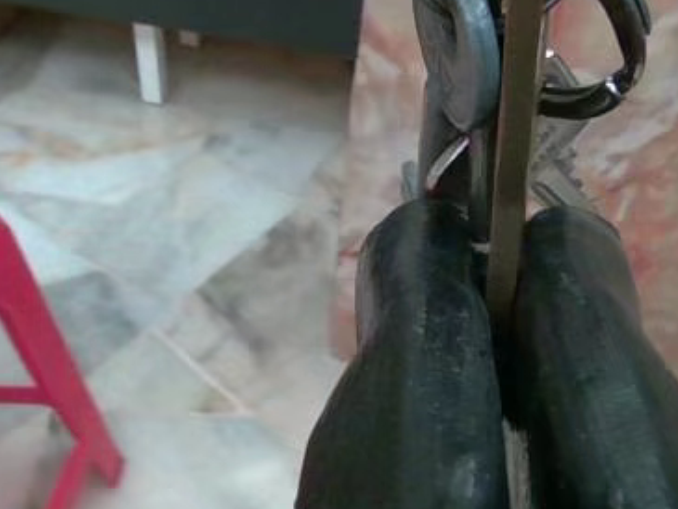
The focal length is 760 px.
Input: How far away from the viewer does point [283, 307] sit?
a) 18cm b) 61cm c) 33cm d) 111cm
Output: d
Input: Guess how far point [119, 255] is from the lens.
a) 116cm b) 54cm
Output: a
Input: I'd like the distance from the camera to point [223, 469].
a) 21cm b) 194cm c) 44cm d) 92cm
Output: d
